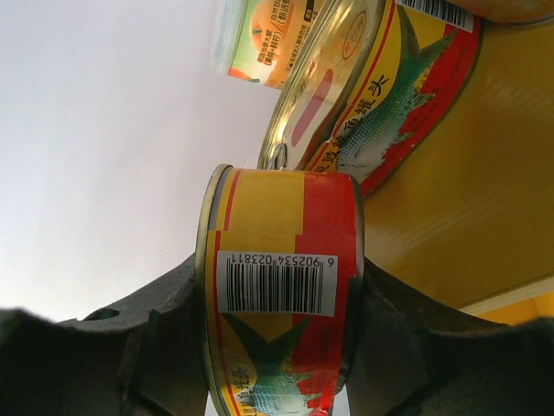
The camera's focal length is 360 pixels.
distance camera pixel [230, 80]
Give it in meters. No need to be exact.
Pixel [230, 80] sits about 0.62 meters away.
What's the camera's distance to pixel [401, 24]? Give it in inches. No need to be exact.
Estimated at 5 inches.
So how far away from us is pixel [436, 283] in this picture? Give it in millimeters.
I'd estimate 130 millimeters.
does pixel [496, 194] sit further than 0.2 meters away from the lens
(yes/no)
No
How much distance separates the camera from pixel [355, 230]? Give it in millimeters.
96 millimeters or so.
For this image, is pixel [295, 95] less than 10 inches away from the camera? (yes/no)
Yes
